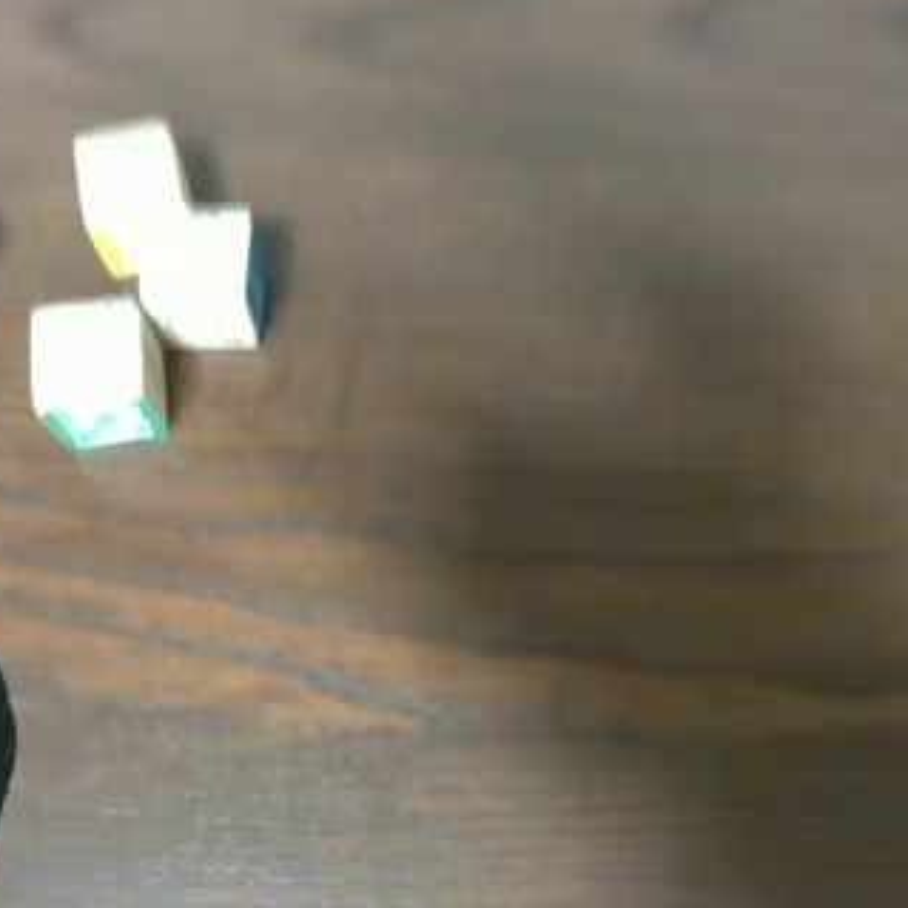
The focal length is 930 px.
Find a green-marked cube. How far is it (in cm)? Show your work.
Location: (95, 351)
Edges: (88, 299), (105, 446)
Span in the image = sqrt((105 - 88)**2 + (446 - 299)**2) = 148 px
Actual span ~ 4.3 cm
Distance = focal length * actual span / span in the image = 930 * 4.3 / 148 = 27.0 cm
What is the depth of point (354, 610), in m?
0.258
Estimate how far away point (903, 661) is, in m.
0.256
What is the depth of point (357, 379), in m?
0.288
